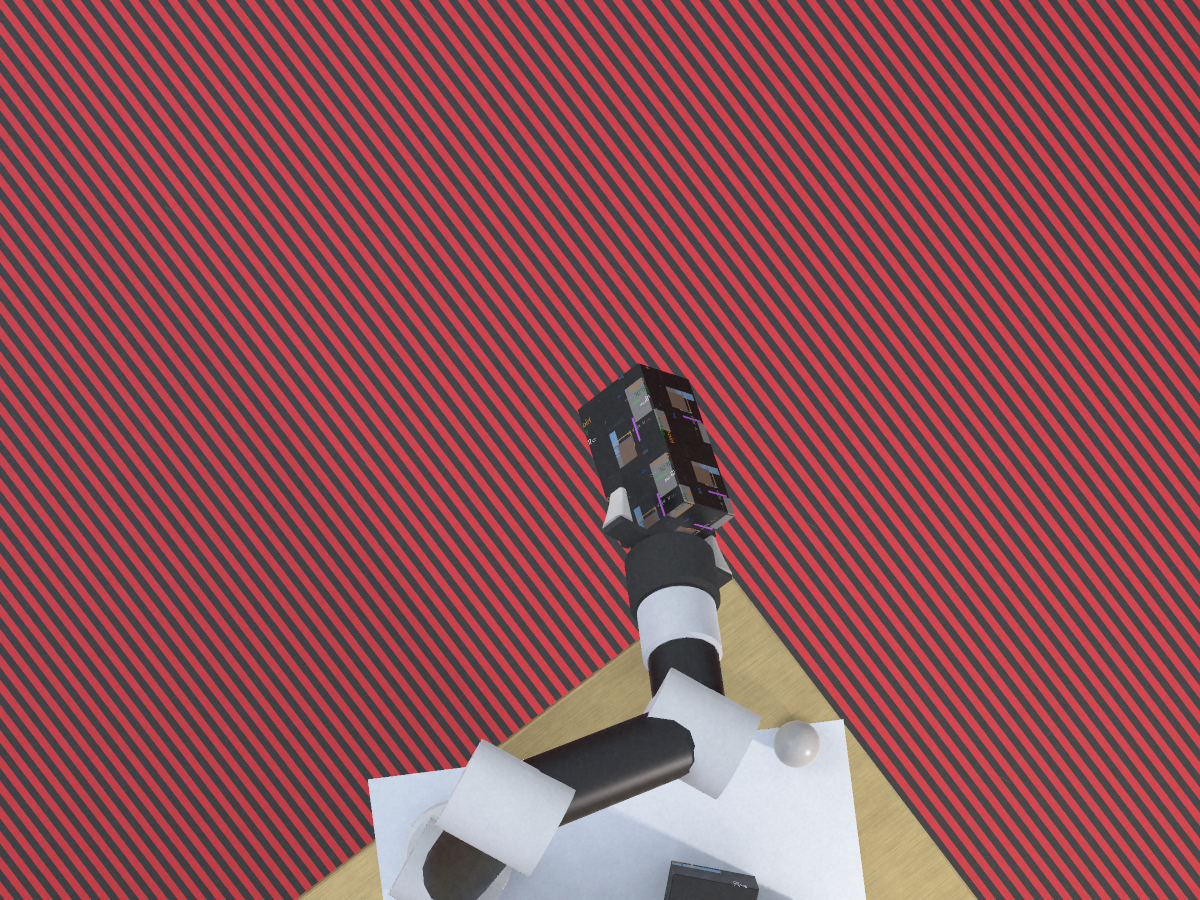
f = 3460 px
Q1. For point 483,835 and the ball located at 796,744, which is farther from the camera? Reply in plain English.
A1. Of the pair point 483,835 and the ball located at 796,744, the one farther out is the ball located at 796,744.

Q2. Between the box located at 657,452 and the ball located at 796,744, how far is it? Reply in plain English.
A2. Going straight from the ball located at 796,744 to the box located at 657,452 covers 0.32 m.

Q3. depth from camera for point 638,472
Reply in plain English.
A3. From the look of it, point 638,472 is 2.75 m from the camera.

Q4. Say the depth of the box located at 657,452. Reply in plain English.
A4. From where the picture was taken, the box located at 657,452 is about 2.74 m away.

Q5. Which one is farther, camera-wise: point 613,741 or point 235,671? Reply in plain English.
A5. Of point 613,741 and point 235,671, the one sitting further away is point 235,671.

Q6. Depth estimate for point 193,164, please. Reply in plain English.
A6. In this image, the depth of point 193,164 is roughly 3.68 m.

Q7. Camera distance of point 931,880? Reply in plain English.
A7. The distance from the camera to point 931,880 comes out to 2.94 m.

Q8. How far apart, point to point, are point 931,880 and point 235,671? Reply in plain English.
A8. Measured in 3D, the distance from point 931,880 to point 235,671 is 1.01 m.

